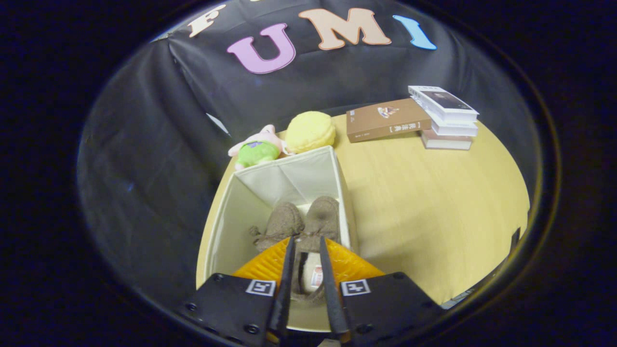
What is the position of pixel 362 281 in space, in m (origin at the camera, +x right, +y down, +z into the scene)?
(0.026, 0.062, 0.063)

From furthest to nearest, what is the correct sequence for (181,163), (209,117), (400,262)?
(209,117)
(181,163)
(400,262)

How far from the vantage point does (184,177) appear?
53.0 centimetres

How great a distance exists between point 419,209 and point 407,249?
102mm

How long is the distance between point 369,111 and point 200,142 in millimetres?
795

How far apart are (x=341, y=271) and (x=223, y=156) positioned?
2.987 feet

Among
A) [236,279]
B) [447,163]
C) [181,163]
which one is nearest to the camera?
[236,279]

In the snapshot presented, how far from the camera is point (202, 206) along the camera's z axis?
1.957 ft

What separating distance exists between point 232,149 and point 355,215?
514mm

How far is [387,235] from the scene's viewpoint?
26.8 centimetres

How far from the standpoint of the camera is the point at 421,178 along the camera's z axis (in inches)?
12.55

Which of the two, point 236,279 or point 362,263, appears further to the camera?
point 362,263

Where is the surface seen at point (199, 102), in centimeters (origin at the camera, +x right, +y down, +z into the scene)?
(-63.8, -50.2, 61.8)

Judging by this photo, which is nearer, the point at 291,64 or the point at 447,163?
the point at 447,163

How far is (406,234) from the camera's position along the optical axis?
25.5 cm

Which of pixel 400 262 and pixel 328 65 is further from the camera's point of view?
pixel 328 65

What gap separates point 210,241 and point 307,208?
0.222 meters

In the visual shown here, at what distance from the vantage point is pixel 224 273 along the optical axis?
183 millimetres

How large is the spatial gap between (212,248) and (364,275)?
231 mm

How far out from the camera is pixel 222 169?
77.6cm

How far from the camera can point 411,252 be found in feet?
0.749

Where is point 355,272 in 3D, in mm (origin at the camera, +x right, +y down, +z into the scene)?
(27, 66, 80)

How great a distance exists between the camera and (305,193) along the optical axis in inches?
12.92
